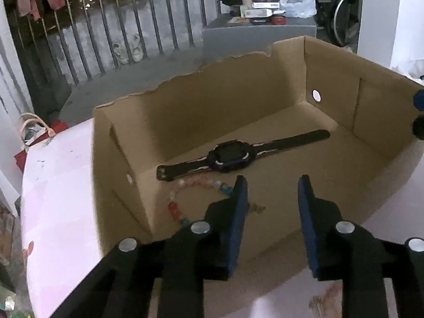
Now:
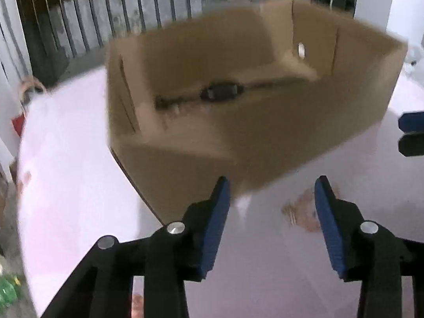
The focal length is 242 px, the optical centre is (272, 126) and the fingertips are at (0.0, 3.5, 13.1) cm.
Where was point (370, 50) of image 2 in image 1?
[400, 101]
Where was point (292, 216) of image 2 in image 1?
[320, 309]
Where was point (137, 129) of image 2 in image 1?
[138, 211]
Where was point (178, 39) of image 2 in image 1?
[179, 94]
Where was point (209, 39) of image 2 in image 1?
[213, 91]
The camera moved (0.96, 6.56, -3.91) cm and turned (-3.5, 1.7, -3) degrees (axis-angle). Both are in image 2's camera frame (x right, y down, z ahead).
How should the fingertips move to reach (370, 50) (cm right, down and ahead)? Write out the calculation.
Same point in image 1: (400, 101)
Lens distortion: too large to triangulate
Depth ≈ 28.0 cm
Right of the camera ≈ 12.5 cm
Down from the camera ≈ -9.6 cm
Offset = (right, down, depth) - fingertips = (12.5, -9.6, 28.0) - (0.0, 3.5, 13.1) = (12.5, -13.1, 14.9) cm
If I closed now, would that point be between the fingertips? no
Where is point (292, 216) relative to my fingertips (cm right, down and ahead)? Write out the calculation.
Same point in image 1: (320, 309)
Lens distortion: too large to triangulate
Depth ≈ 21.0 cm
Right of the camera ≈ 1.8 cm
Down from the camera ≈ 8.3 cm
Offset = (right, down, depth) - fingertips = (1.8, 8.3, 21.0) - (0.0, 3.5, 13.1) = (1.8, 4.8, 7.9) cm
If I closed now, would that point be between the fingertips? no
